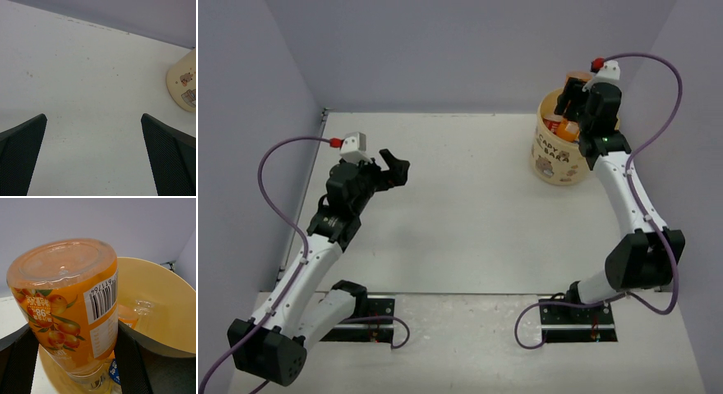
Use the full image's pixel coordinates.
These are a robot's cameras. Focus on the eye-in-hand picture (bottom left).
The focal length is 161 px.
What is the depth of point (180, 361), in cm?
5.1
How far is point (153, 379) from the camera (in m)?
0.068
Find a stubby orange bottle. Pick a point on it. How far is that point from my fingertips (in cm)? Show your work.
Where the fingertips would meet: at (76, 317), depth: about 14.9 cm
Stubby orange bottle: at (66, 299), depth: about 7.8 cm
Ahead = object depth - fingertip depth = 7.8 - 14.9 = -7.1 cm
Right of the fingertips: about -0.4 cm
Down from the fingertips: about -1.7 cm
Straight-line distance = sqrt(ahead^2 + right^2 + down^2) = sqrt((-7.1)^2 + (-0.4)^2 + (-1.7)^2) = 7.3 cm
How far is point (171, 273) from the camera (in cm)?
24.1
